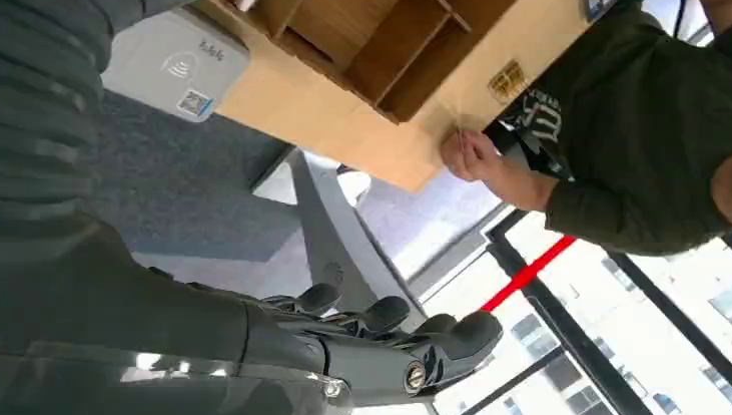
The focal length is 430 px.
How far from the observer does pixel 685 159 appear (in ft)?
2.420

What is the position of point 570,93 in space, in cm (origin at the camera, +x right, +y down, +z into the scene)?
(43.2, -24.1, 89.8)

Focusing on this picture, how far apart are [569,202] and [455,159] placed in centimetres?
27.8

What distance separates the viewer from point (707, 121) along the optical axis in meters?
0.727

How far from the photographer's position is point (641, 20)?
84.6 cm

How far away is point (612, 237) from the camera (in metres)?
0.828

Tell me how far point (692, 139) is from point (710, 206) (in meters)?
0.121

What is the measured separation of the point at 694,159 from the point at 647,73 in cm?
19.6

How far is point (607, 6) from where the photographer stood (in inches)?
26.78

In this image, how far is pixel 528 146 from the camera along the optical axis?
1102mm

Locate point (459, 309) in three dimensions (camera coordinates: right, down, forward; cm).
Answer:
(72.3, 78.9, 331.6)

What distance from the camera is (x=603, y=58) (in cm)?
83.2

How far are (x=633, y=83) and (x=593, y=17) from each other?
205 mm

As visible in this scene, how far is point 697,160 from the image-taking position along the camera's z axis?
0.721m
